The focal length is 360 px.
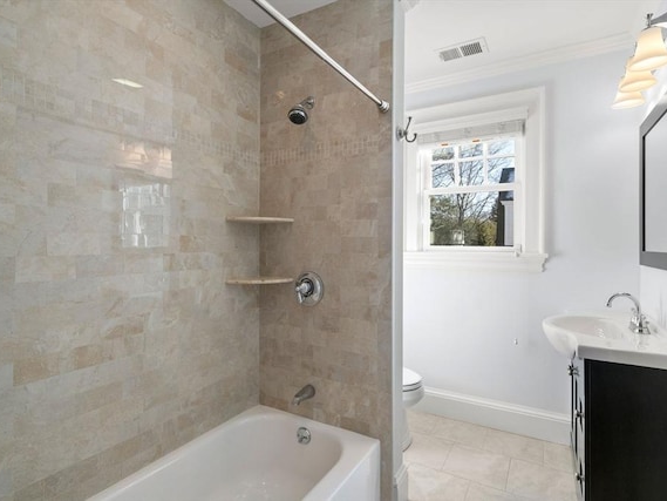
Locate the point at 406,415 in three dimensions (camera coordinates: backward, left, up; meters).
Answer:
(-2.69, -0.54, -1.23)

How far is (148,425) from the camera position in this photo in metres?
1.47

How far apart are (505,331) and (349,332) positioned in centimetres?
137

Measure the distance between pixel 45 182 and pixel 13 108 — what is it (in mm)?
222

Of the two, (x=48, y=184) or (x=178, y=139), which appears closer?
(x=48, y=184)

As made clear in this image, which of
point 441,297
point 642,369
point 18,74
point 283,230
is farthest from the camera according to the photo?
point 441,297

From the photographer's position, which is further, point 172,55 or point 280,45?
point 280,45

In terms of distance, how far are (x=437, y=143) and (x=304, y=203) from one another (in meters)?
1.44

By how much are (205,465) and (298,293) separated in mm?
864

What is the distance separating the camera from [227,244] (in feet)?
6.03

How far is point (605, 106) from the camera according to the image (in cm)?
221

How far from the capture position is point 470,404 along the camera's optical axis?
103 inches

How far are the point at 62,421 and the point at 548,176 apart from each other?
9.13 feet

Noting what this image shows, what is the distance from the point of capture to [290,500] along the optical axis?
1618mm

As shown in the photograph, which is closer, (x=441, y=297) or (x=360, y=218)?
(x=360, y=218)

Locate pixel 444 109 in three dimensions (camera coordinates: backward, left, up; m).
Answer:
(-2.71, -0.84, 1.06)

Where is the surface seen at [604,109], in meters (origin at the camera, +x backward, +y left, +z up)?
(-2.21, -1.68, 0.87)

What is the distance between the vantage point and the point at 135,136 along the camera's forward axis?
142cm

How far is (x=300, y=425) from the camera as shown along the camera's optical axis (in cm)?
180

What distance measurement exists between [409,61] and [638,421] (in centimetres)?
237

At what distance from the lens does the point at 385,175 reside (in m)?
1.67

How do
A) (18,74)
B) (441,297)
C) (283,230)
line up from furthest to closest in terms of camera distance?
(441,297) → (283,230) → (18,74)

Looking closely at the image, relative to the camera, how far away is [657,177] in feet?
5.84
